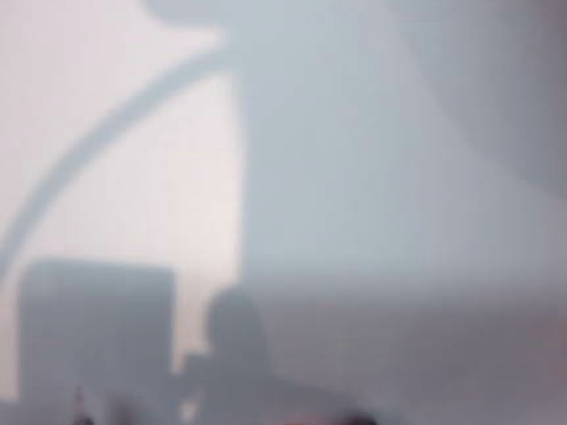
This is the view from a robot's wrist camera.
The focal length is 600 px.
Q: What's the depth of pixel x=496, y=141 in this frame?
A: About 9.3 cm.
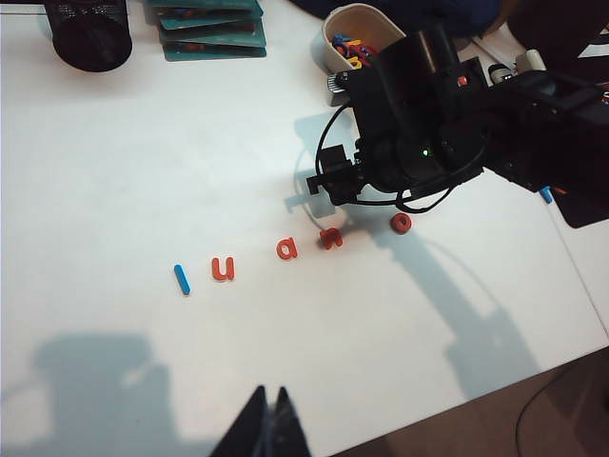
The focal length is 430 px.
Q: What's the depth of the bar at x=182, y=278 in this frame?
A: About 43.3 cm.
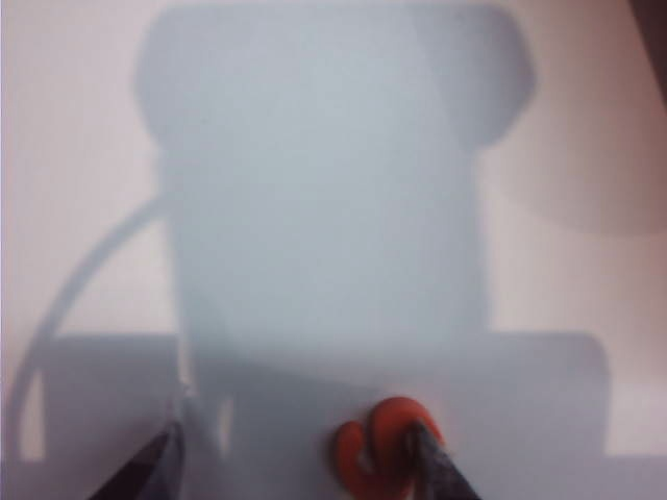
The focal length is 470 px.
Q: What's the depth of pixel x=97, y=395 in this frame?
A: About 10.7 cm.
